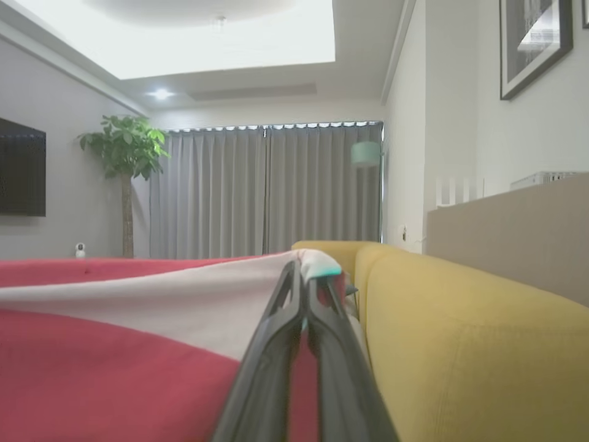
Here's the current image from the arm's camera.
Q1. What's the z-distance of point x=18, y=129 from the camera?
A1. roughly 2.372 meters

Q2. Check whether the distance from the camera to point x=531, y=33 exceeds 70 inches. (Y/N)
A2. N

